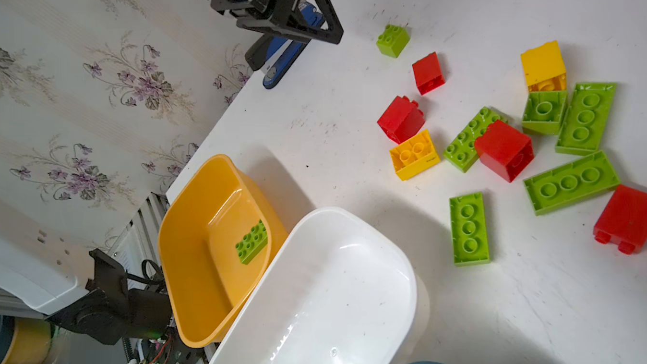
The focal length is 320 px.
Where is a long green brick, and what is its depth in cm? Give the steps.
Pixel: (584, 178)
Edge pixels: (565, 164), (579, 201)
Apparent size = sqrt((579 - 565)**2 + (201 - 164)**2) = 40 px
Physical size ~ 3.5 cm
Depth = focal length * physical size / apparent size = 320 * 3.5 / 40 = 28.0 cm
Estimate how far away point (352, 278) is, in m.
0.36
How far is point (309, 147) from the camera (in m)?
0.48
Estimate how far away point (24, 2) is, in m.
0.48
